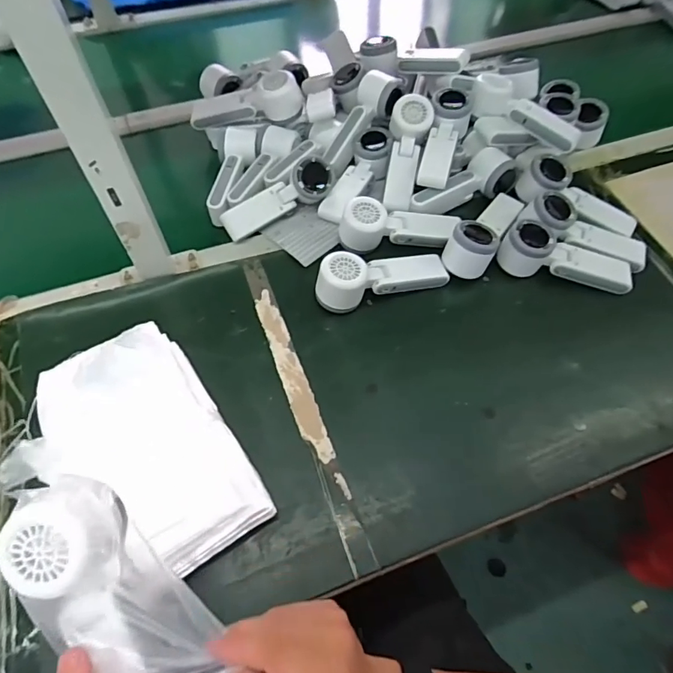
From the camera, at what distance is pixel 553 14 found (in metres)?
1.093

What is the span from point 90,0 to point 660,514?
1570mm

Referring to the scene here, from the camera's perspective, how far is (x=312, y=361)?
0.560 metres

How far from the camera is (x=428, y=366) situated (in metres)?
0.571

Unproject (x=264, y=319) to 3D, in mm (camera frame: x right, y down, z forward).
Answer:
(-87, -21, 582)

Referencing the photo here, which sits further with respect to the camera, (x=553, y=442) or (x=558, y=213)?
(x=558, y=213)

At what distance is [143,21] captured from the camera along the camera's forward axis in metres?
0.965

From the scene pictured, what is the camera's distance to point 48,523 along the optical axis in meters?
0.284

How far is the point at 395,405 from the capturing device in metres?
0.537

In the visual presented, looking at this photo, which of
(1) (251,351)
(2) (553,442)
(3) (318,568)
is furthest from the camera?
(1) (251,351)

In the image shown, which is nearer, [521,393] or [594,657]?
[521,393]

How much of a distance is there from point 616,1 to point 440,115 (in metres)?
0.683

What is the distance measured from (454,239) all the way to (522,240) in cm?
8.3

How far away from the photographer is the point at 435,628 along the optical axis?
1.868 ft

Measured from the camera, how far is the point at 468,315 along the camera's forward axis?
608 mm

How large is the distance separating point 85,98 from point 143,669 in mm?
434

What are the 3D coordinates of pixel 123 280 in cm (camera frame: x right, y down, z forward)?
(-27.2, -7.2, 61.1)

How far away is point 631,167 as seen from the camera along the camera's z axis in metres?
0.711

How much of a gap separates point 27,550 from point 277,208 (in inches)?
19.12

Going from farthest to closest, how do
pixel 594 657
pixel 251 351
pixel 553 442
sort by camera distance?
pixel 594 657
pixel 251 351
pixel 553 442

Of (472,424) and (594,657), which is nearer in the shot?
(472,424)

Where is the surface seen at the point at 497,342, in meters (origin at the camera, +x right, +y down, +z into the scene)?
(0.197, 0.008, 0.583)

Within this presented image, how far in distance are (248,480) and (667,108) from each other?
1.280 meters
